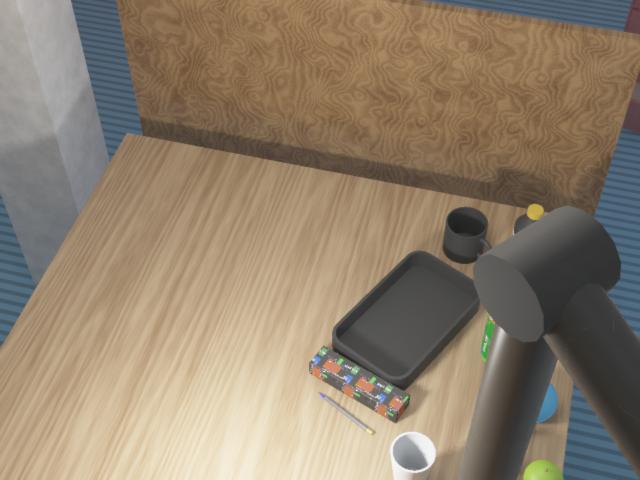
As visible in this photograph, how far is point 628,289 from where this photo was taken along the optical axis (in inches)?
118.16

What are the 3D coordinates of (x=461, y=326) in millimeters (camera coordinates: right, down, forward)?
(274, 167, 1872)

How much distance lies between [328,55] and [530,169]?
510mm

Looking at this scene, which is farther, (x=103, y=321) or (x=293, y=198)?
(x=293, y=198)

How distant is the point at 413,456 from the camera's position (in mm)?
1667

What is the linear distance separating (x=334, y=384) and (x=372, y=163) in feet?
2.106

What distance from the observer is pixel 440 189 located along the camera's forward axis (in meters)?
2.247

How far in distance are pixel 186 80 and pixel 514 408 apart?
1.304 metres

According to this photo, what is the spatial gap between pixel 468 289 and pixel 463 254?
0.081 m

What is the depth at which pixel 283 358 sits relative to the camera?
1.844m

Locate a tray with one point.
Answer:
[407, 319]

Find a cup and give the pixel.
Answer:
(412, 456)

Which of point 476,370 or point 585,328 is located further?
point 476,370

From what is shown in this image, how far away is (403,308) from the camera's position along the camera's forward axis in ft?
6.283

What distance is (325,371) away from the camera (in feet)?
5.842

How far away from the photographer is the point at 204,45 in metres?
2.112

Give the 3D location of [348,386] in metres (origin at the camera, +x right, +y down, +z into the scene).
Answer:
(0.052, 0.267, 1.763)

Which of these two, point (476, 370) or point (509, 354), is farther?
point (476, 370)

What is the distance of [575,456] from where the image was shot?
103.53 inches
